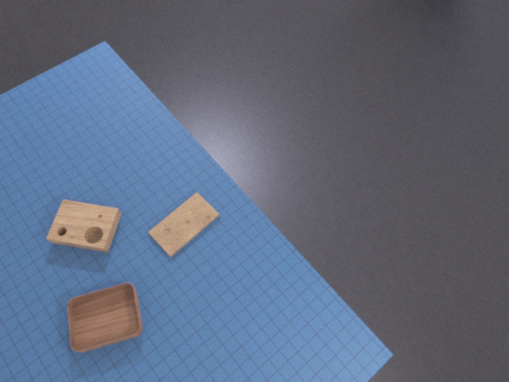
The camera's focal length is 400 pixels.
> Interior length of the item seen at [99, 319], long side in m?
about 0.163m
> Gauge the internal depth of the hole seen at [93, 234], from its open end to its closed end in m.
about 0.024m
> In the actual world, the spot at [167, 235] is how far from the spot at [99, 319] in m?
about 0.271m
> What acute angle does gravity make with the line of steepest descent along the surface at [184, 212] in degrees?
about 90°
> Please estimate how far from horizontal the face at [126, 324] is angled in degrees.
about 0°
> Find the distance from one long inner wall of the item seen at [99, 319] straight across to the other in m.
about 0.130m
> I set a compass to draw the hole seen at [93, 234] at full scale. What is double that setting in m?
about 0.050m
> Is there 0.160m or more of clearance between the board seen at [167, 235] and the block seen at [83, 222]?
no
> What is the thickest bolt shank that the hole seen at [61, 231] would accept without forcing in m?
about 0.025m
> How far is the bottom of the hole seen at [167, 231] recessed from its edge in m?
about 0.003m
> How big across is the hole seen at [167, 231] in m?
about 0.019m
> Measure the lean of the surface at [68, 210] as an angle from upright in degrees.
about 90°
